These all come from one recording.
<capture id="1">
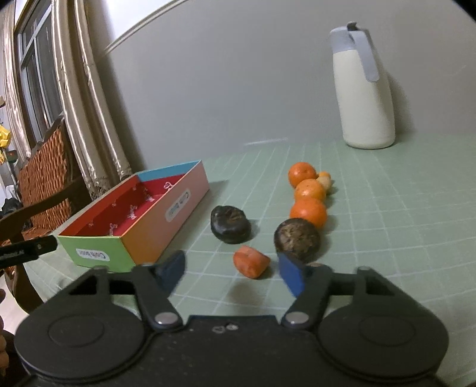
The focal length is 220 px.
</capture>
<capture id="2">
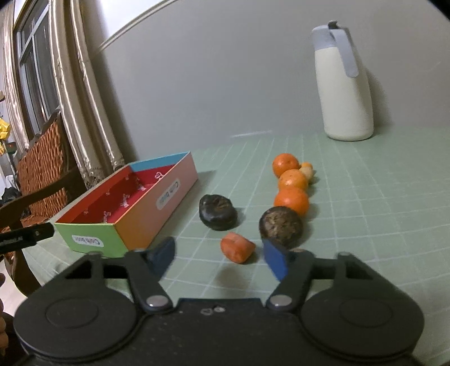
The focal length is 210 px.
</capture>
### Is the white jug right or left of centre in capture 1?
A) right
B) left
A

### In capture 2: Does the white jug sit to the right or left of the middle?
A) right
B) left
A

